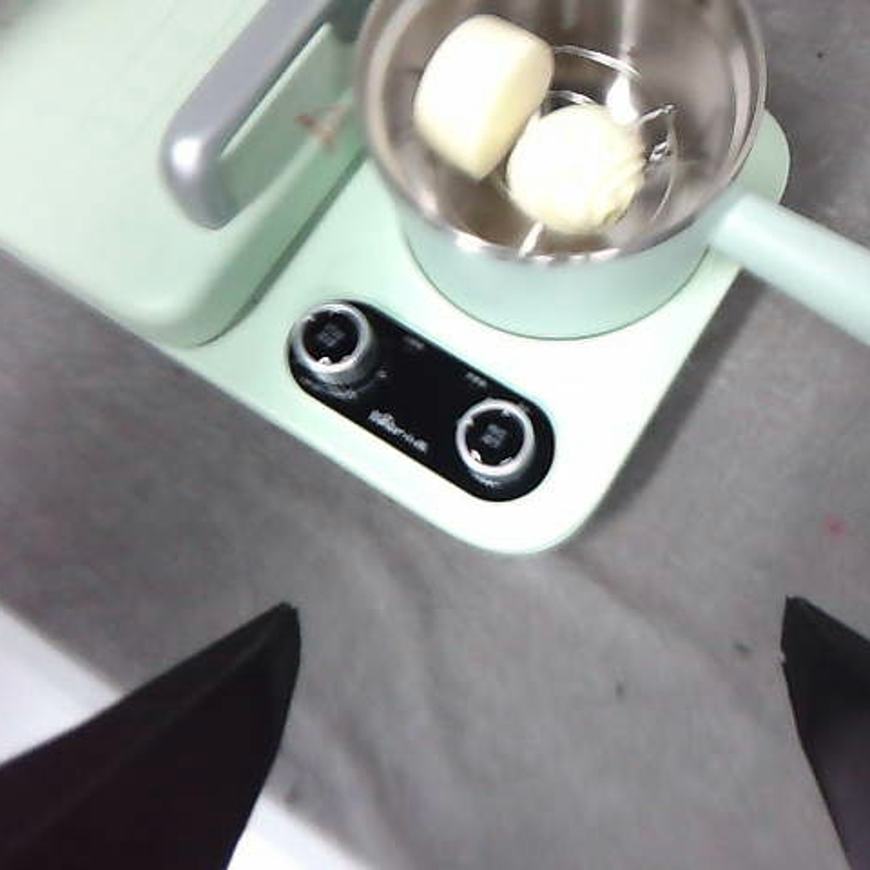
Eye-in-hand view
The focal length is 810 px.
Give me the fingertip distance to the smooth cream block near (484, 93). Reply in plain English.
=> 26.2cm from the fingertips.
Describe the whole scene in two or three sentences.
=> A mint-green cooking appliance with two dials on a black panel sits on a grey, wrinkled surface. On it, a pot with a mint-green handle holds two cream-coloured pieces and a wire rack, and beside the pot is a mint-green section with a silver-grey handle. Two dark gripper jaws reach in from the bottom corners.
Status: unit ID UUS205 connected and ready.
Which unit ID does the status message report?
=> UUS205
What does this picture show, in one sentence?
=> It shows a mint-green cooking appliance with a pot holding two cream-coloured pieces, seen from above a gripper's dark jaws.
